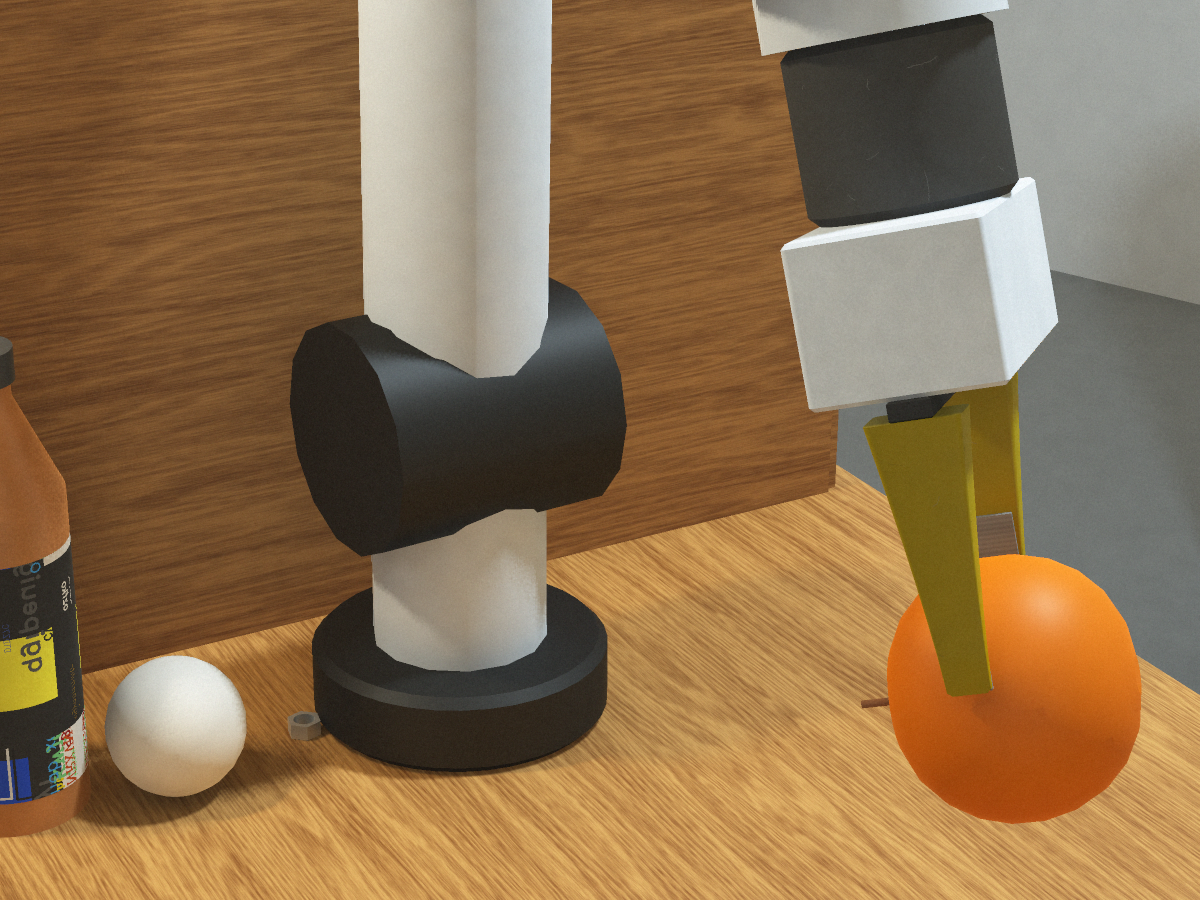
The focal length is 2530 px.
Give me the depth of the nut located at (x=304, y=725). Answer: 42.1 inches
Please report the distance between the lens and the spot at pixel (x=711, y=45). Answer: 46.5 inches
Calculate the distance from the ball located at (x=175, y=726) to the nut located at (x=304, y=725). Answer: 3.3 inches
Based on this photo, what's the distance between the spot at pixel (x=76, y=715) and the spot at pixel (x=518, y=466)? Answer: 7.9 inches
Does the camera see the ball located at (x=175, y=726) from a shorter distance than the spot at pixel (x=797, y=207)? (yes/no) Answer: yes
